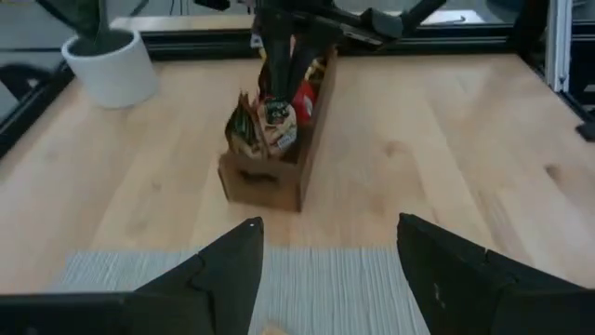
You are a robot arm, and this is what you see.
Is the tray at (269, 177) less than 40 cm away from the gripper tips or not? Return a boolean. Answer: True
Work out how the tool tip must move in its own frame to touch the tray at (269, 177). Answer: Left by 3.8 cm / down by 4.1 cm / forward by 15.2 cm
